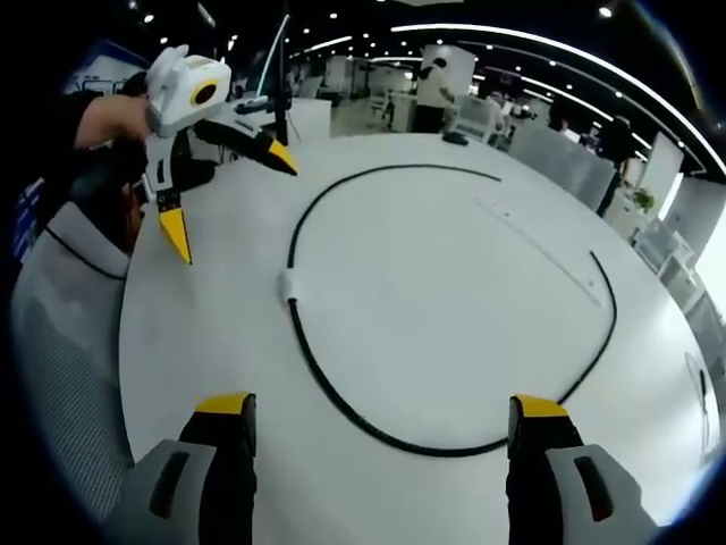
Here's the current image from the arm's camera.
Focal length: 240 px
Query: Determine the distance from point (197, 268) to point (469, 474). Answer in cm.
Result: roughly 33.0 cm
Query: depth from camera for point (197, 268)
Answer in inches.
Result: roughly 8.9 in
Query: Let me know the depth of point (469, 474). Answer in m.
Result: roughly 0.119 m
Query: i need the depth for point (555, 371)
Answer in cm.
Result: roughly 17.5 cm
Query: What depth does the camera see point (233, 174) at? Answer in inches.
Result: roughly 16.2 in
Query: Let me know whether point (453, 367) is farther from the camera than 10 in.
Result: no
